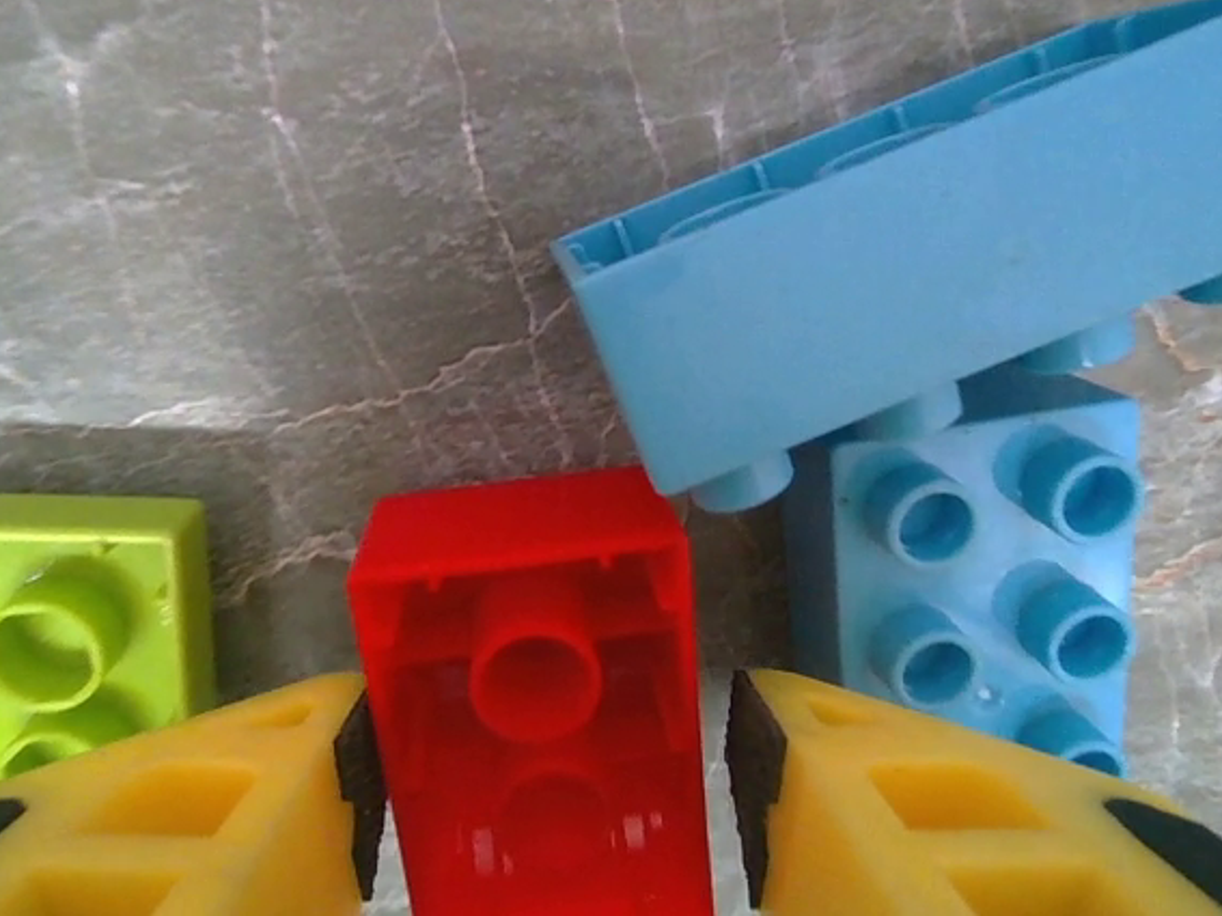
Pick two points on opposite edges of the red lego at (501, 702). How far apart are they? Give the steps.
Real span: about 3.2 cm
Edge pixels: (374, 710), (697, 690)
Apparent span = sqrt((697 - 374)^2 + (710 - 690)^2) = 324 px
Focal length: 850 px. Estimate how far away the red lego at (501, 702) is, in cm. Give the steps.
Depth = focal length * real span / apparent span = 850 * 3.2 / 324 = 8.4 cm
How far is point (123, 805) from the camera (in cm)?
6.6
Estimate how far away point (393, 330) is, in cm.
9.5
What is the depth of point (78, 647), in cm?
9.4
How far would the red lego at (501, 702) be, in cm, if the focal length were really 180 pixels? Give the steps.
Depth = focal length * real span / apparent span = 180 * 3.2 / 324 = 1.8 cm
